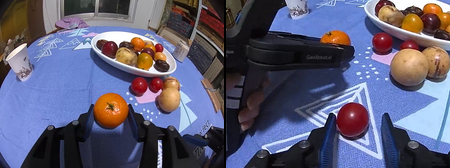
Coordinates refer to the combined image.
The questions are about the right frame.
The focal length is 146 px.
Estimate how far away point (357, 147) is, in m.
0.123
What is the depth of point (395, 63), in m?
0.160
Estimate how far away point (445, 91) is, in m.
0.160
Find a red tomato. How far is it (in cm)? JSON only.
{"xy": [353, 119], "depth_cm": 11.7}
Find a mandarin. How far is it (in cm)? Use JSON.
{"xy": [335, 37], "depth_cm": 19.0}
